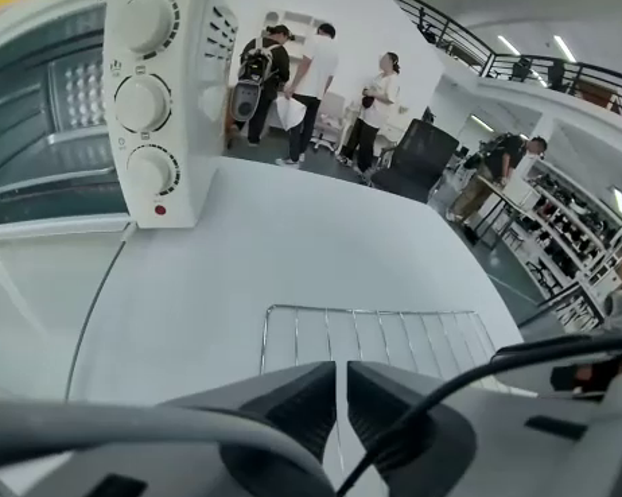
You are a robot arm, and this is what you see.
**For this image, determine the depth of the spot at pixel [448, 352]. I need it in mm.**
around 199 millimetres

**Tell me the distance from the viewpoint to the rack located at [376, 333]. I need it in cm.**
around 20.4 centimetres

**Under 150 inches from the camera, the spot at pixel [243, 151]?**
yes

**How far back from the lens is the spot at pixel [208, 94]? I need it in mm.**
around 199 millimetres

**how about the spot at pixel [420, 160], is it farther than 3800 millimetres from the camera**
no

